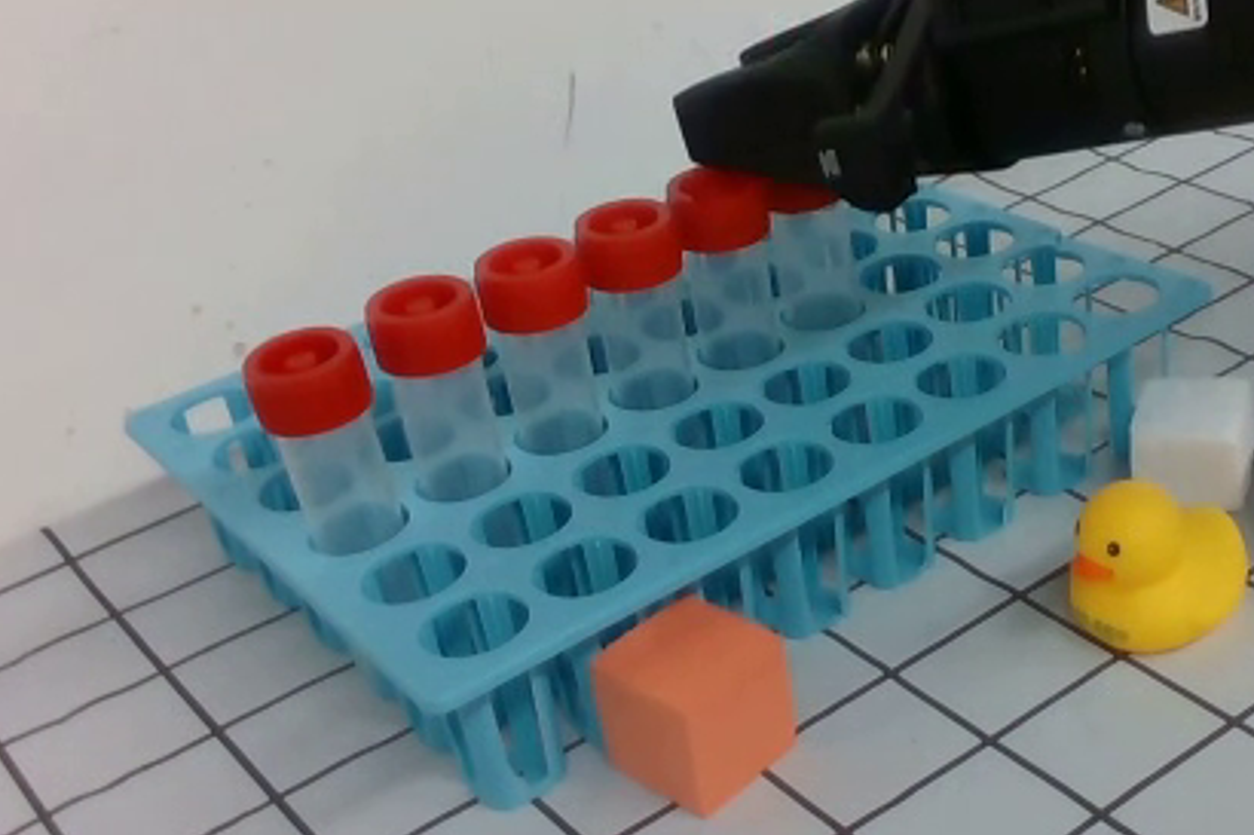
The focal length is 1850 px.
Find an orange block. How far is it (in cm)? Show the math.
Location: (698, 714)
Opposite edges: (619, 765), (776, 634)
Size in pixels = sqrt((776 - 619)^2 + (765 - 634)^2) = 204 px
Real size: about 5.2 cm
Depth = focal length * real size / size in pixels = 1850 * 5.2 / 204 = 47.2 cm
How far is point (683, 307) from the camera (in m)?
0.53
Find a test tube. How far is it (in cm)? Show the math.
Location: (310, 393)
Opposite edges: (288, 335), (372, 546)
Size in pixels = sqrt((372 - 288)^2 + (546 - 335)^2) = 227 px
Real size: about 5.7 cm
Depth = focal length * real size / size in pixels = 1850 * 5.7 / 227 = 46.5 cm
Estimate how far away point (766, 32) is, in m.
0.73
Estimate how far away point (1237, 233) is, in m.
0.71
